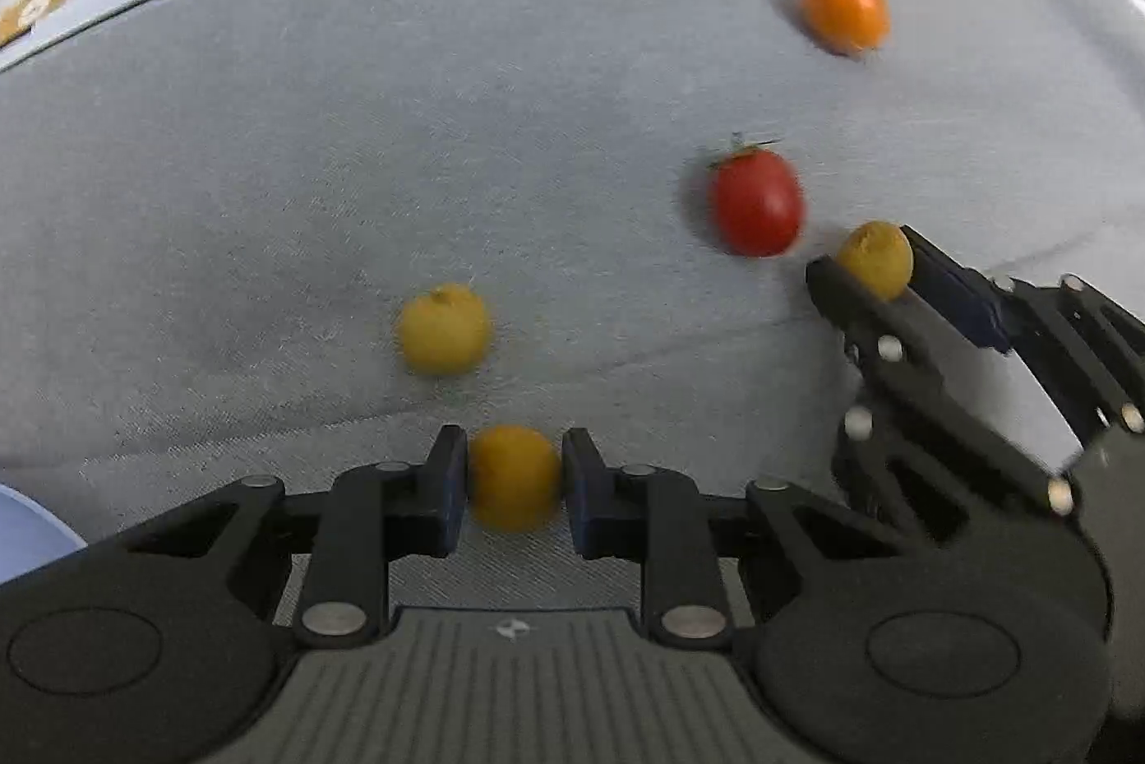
| proximity winner the orange fruit at pixel column 844, row 3 vs the loose yellow fruit at pixel column 445, row 328 | The loose yellow fruit. |
| the loose yellow fruit at pixel column 445, row 328 real width | 0.026 metres. |
| depth at the yellow-orange fruit at pixel column 515, row 490 | 0.128 metres. |
| the orange fruit at pixel column 844, row 3 → the grey cloth at pixel column 289, row 155 length | 0.204 metres. |
